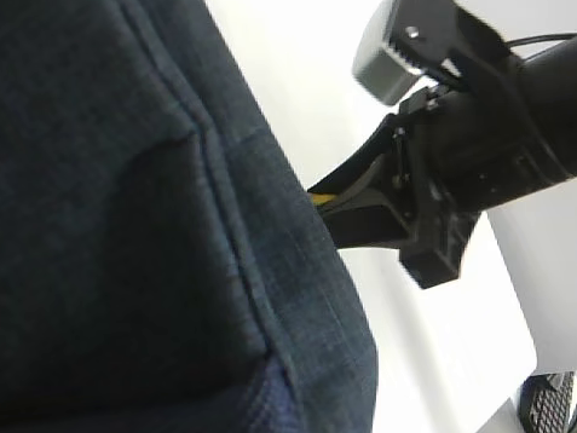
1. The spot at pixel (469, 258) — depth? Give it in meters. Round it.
Roughly 0.72 m
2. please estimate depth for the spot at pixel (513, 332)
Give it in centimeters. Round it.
Roughly 75 cm
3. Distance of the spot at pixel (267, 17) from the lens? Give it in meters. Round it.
Roughly 0.53 m
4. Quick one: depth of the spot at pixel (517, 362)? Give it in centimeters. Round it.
Roughly 73 cm
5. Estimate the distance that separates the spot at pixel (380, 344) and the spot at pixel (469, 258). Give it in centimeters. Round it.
Roughly 26 cm
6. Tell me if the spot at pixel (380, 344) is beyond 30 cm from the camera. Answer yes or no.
Yes
